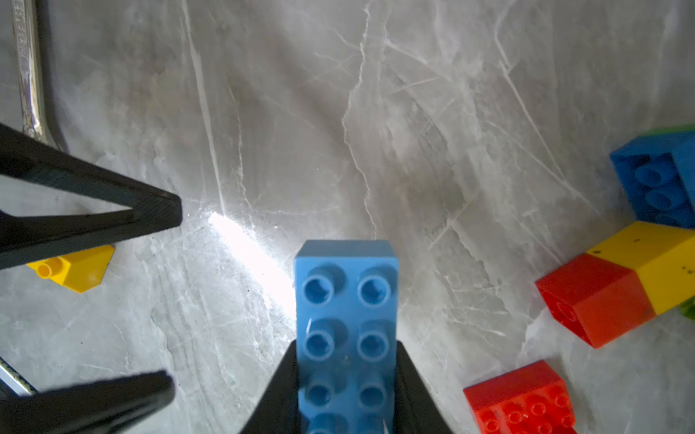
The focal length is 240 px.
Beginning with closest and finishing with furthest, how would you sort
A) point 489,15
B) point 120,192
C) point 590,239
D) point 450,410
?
point 120,192
point 489,15
point 590,239
point 450,410

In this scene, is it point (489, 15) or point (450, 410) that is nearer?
point (489, 15)

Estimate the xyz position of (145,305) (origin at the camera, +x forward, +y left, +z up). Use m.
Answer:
(0.181, 0.149, -0.062)

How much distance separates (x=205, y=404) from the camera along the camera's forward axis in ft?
0.639

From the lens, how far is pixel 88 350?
0.188m

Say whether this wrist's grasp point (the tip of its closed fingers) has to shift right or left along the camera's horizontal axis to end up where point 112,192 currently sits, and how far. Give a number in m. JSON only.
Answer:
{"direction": "left", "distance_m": 0.085}

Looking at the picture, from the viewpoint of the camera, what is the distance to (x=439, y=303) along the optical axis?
178 mm

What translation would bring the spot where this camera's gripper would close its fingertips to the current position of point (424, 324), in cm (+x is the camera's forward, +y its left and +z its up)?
(8.5, -5.7, -2.4)

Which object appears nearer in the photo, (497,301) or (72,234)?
(72,234)

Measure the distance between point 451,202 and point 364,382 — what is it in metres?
0.126

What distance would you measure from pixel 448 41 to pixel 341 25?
2.61 inches

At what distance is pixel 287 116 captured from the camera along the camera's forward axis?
158 millimetres

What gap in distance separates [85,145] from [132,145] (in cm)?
3.2

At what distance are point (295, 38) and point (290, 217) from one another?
0.104m

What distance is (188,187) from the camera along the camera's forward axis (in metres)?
0.166

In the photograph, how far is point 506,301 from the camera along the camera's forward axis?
0.177m

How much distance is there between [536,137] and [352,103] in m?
0.121

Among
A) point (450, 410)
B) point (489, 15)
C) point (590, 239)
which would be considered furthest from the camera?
point (450, 410)

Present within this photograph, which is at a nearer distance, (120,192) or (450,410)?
(120,192)

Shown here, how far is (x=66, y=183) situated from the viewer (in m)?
0.081

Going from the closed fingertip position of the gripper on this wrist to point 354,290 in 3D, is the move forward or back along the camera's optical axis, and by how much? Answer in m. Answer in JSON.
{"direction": "back", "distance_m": 0.022}

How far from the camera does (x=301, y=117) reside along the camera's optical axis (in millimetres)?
158

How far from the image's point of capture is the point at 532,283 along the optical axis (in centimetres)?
17.4

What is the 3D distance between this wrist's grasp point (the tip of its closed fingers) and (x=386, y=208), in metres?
0.094

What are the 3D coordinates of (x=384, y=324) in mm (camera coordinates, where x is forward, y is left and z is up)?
(74, -12, -31)

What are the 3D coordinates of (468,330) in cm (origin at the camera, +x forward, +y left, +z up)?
(18.1, -9.1, -7.9)

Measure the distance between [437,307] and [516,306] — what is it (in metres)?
0.058
